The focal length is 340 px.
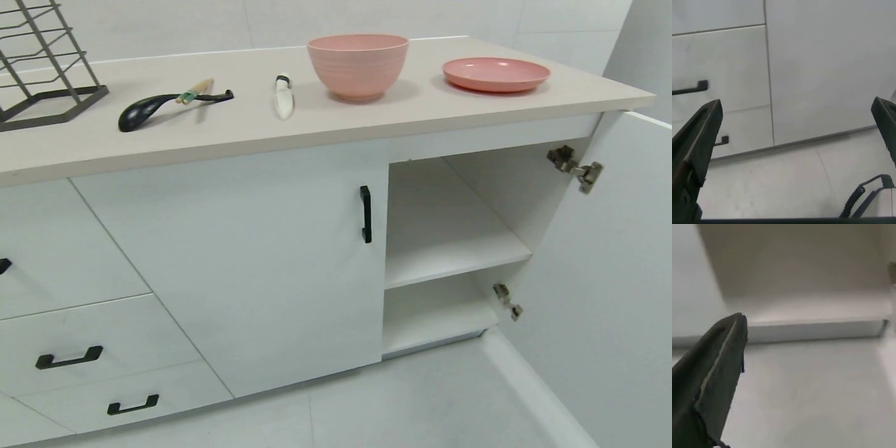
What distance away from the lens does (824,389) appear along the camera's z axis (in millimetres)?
788

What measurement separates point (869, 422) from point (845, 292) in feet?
1.010

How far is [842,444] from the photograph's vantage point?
27.99 inches

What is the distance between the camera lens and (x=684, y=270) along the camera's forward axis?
0.649m

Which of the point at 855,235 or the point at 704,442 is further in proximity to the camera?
the point at 855,235

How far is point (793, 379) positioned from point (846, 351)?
14.8 cm

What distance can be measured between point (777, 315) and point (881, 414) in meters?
0.323

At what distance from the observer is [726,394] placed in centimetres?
10.9

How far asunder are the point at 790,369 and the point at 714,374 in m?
0.736

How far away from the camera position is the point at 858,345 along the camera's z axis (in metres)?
0.841

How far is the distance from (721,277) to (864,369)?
41.4cm

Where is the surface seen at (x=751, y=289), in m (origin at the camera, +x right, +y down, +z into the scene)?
(-0.073, -0.111, 0.830)

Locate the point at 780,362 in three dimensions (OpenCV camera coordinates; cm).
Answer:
(-0.5, 6.4, 84.6)

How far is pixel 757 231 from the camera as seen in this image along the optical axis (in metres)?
0.944

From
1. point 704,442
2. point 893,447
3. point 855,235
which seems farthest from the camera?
point 855,235

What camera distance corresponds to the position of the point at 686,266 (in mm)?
641

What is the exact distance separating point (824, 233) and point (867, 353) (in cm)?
34.8

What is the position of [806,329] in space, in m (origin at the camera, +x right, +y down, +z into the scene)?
(0.060, -0.017, 0.847)

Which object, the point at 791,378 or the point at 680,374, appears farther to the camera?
the point at 791,378

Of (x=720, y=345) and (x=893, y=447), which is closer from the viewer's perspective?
(x=720, y=345)

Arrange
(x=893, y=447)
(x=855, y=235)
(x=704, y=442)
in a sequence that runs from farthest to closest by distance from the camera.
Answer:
(x=855, y=235)
(x=893, y=447)
(x=704, y=442)

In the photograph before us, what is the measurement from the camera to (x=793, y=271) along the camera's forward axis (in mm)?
847

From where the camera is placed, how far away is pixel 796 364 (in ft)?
2.747
